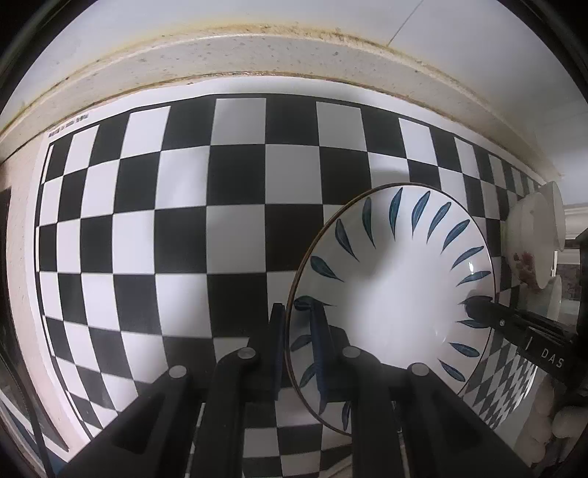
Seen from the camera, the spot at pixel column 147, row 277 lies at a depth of 138mm.
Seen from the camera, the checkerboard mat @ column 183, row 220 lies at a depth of 143mm.
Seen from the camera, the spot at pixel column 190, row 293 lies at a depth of 145mm.
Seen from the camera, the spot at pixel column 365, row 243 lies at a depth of 145mm.
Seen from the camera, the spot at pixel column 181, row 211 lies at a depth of 143mm.
